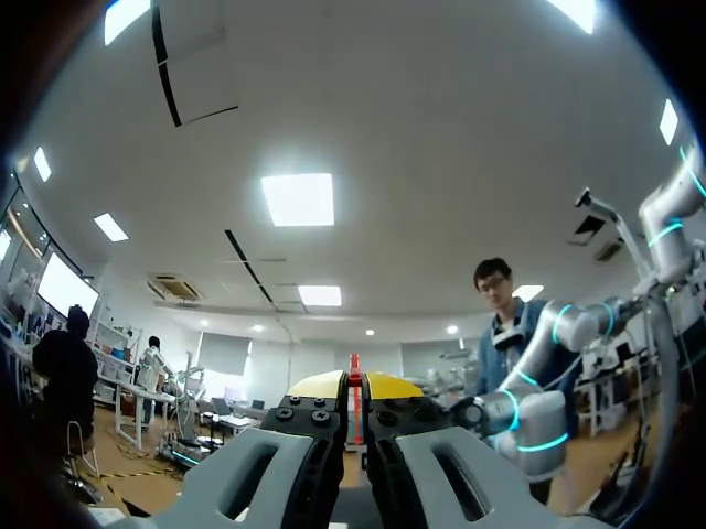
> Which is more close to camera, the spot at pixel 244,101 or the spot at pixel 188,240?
The spot at pixel 244,101.
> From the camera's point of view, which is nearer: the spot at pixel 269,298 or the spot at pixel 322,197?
The spot at pixel 322,197.
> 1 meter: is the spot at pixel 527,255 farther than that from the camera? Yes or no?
Yes.
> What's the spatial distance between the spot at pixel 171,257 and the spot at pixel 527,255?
4.92 meters.
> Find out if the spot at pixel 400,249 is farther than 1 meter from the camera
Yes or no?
Yes.
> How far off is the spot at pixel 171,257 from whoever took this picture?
2.51 meters.
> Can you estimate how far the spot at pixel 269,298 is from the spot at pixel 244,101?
2.95 meters.
